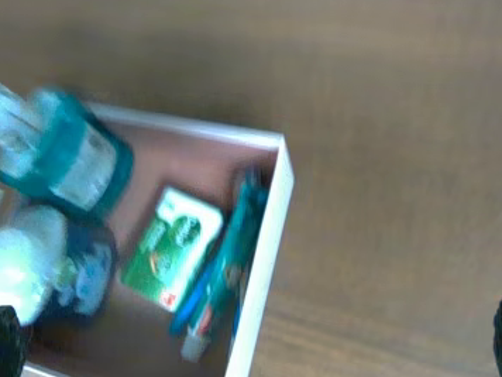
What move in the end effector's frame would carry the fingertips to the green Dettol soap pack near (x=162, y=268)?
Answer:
Move the gripper 65 mm to the left, 160 mm down and 229 mm forward.
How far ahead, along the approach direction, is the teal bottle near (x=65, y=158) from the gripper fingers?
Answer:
Around 235 mm forward.
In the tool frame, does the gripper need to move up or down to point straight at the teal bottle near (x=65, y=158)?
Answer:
In the gripper's frame, pointing straight at the teal bottle near (x=65, y=158) requires the gripper to move down.
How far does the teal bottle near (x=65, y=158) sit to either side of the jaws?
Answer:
My estimate is 131 mm to the left.
